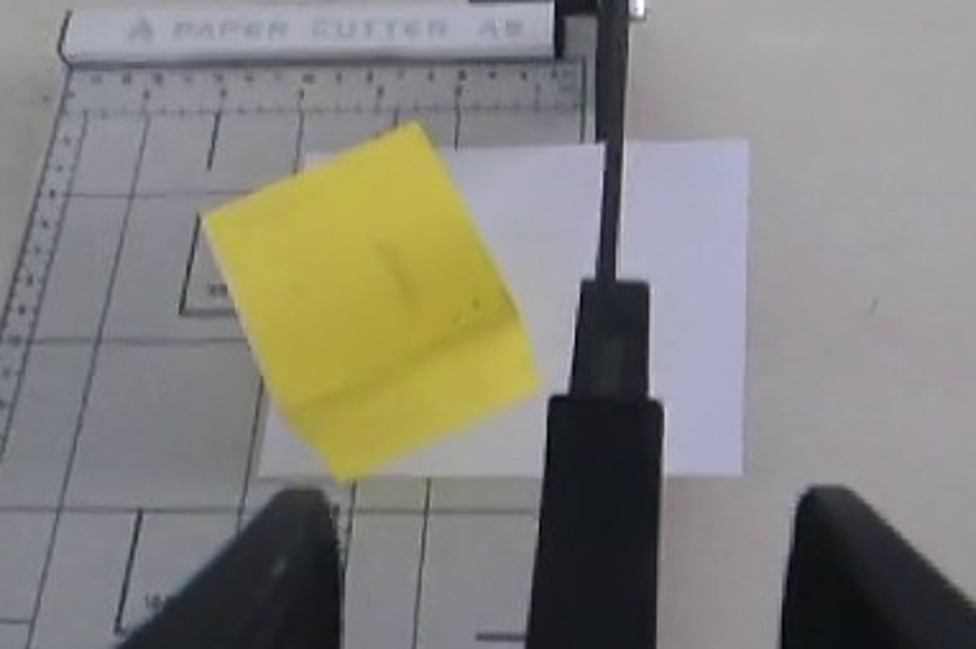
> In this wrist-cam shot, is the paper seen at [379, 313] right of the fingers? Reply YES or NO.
NO
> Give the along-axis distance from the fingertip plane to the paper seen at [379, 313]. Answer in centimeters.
17.1 centimeters or so.
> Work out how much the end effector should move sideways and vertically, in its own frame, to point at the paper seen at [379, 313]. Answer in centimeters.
Go 4.3 centimeters left and 4.8 centimeters down.
